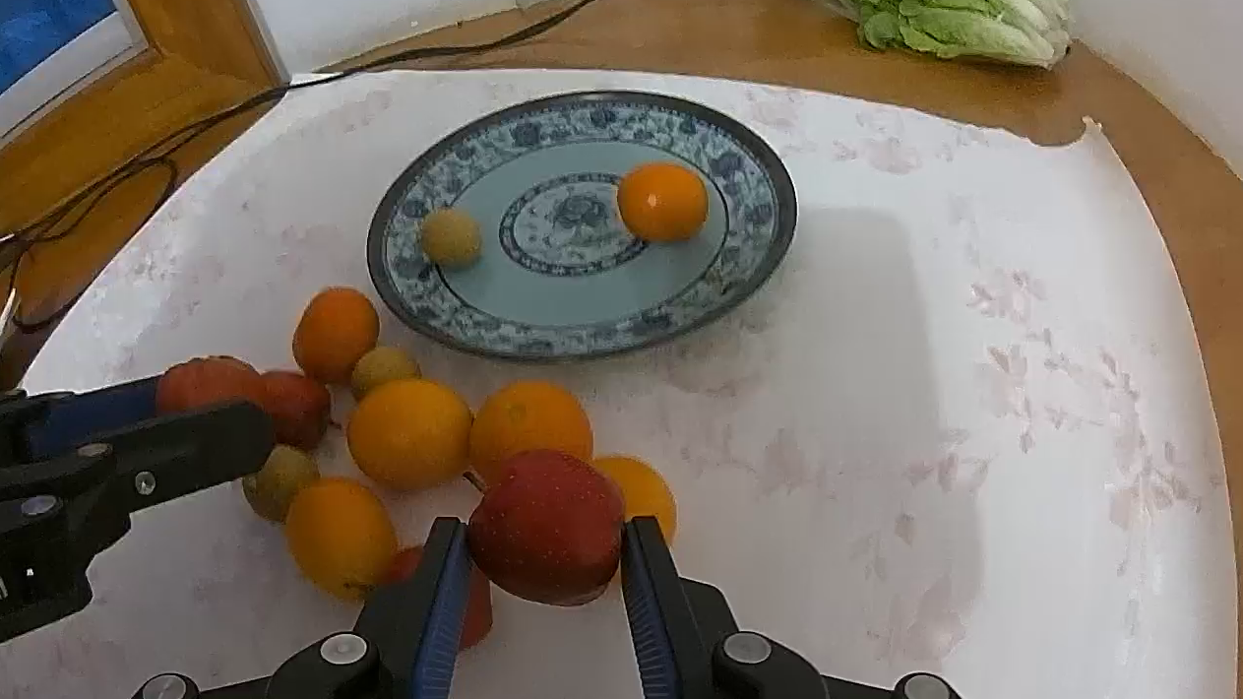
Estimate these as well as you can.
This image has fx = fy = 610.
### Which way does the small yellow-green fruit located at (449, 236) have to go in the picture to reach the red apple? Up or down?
down

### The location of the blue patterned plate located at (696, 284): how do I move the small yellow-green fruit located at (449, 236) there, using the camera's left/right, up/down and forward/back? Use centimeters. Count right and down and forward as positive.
+9.2, +2.1, -1.7

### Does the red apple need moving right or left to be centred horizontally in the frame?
right

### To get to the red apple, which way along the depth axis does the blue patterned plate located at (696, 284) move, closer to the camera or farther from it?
closer

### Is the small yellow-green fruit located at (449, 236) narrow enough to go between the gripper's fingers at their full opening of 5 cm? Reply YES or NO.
YES

